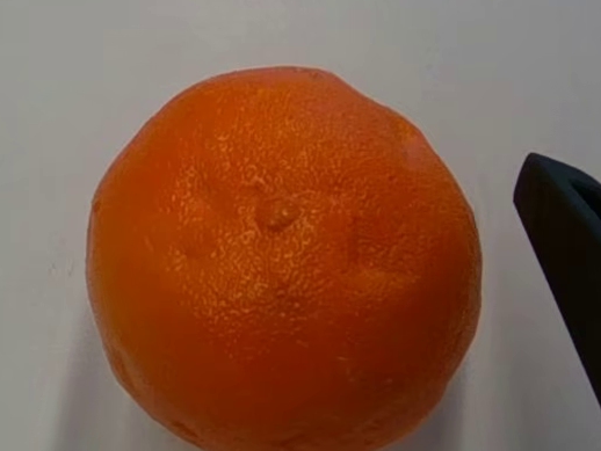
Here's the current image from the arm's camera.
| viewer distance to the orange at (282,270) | 11 cm. |
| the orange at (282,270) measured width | 7 cm. |
